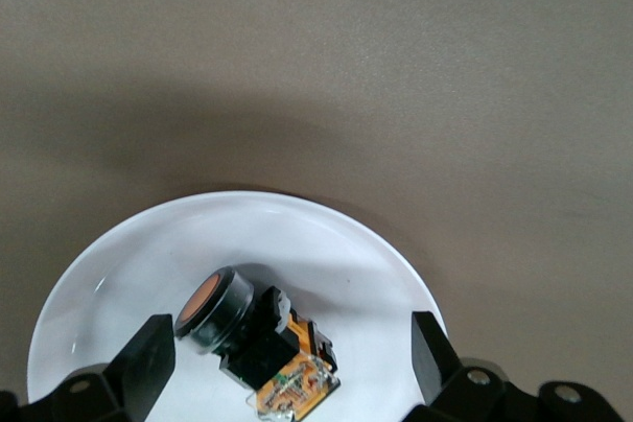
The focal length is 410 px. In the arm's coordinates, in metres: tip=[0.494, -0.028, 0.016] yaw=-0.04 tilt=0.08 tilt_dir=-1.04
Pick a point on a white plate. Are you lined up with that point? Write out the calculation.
White plate: pixel (343, 276)
Where the gripper would land: (292, 298)
Error right in the image ≈ 0.024 m
Error up in the image ≈ 0.007 m
Image right, in the arm's axes = (cos(yaw), sin(yaw)) = (cos(-0.04), sin(-0.04)) = (0.999, -0.040)
Image up, in the arm's axes = (-sin(yaw), cos(yaw)) = (0.040, 0.999)
Move = error right × image right + error up × image up = 0.024 × (0.999, -0.040) + 0.007 × (0.040, 0.999) = (0.024, 0.006) m
New position = tip + move = (0.494, -0.028) + (0.024, 0.006) = (0.518, -0.022) m
Length of the move = √(0.024² + 0.006²) = 0.025 m
Lined up (within 0.02 m)? 0.025 ≥ 0.02, so no
